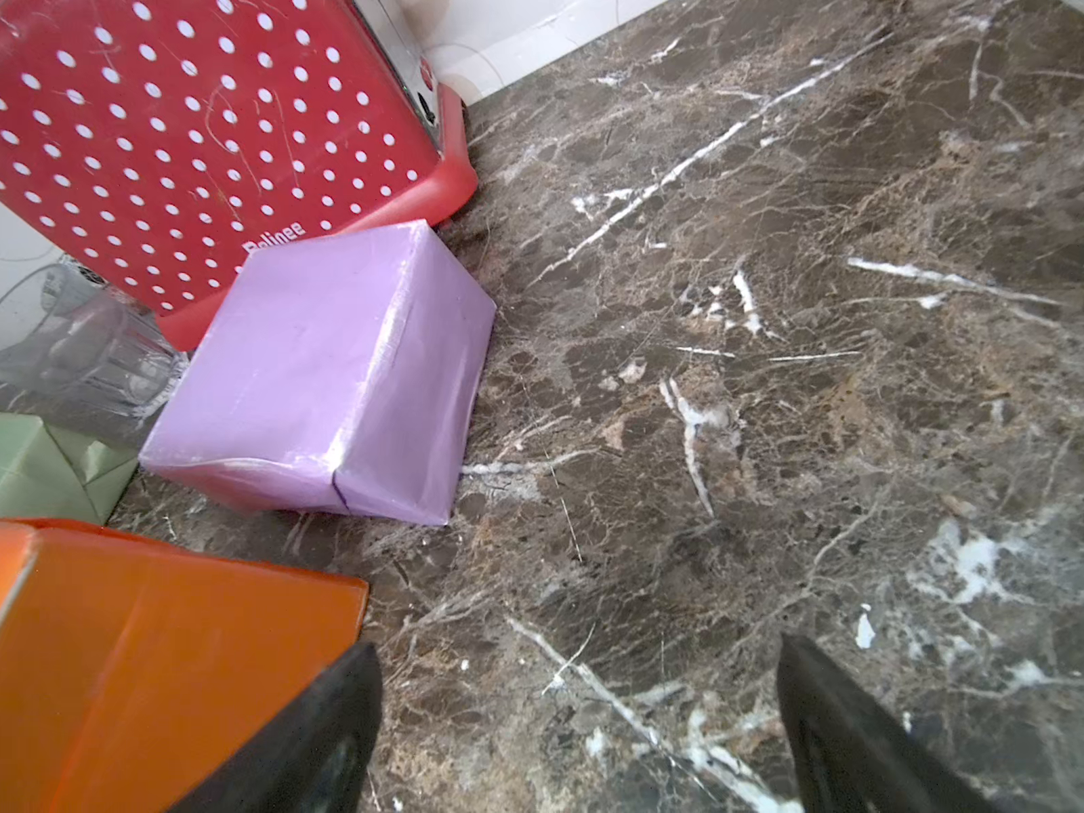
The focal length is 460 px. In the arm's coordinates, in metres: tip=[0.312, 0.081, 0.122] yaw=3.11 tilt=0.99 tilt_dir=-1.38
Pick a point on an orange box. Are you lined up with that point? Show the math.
Orange box: at (118, 653)
Spot straight below the gripper: (667, 665)
Error right in the picture: about -0.153 m
Error up in the picture: about 0.001 m
Picture right, in the arm's axes = (cos(yaw), sin(yaw)) = (cos(3.11), sin(3.11)) = (-1.000, 0.032)
Picture up, in the arm's axes = (-sin(yaw), cos(yaw)) = (-0.032, -1.000)
Move = error right * picture right + error up * picture up = -0.153 * (-1.000, 0.032) + 0.001 * (-0.032, -1.000) = (0.153, -0.006) m
Target = tip + move = (0.312, 0.081) + (0.153, -0.006) = (0.465, 0.075) m
Distance to move = sqrt(0.153^2 + (-0.006)^2) = 0.153 m
Lined up (within 0.02 m)? 0.153 >= 0.02, so no
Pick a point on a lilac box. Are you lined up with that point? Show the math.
Lilac box: at (321, 404)
Spot straight below the gripper: (667, 665)
Error right in the picture: about -0.131 m
Error up in the picture: about 0.093 m
Picture right, in the arm's axes = (cos(yaw), sin(yaw)) = (cos(3.11), sin(3.11)) = (-1.000, 0.032)
Picture up, in the arm's axes = (-sin(yaw), cos(yaw)) = (-0.032, -1.000)
Move = error right * picture right + error up * picture up = -0.131 * (-1.000, 0.032) + 0.093 * (-0.032, -1.000) = (0.128, -0.097) m
Target = tip + move = (0.312, 0.081) + (0.128, -0.097) = (0.440, -0.016) m
Distance to move = sqrt(0.128^2 + (-0.097)^2) = 0.161 m
Lined up (within 0.02 m)? 0.161 >= 0.02, so no
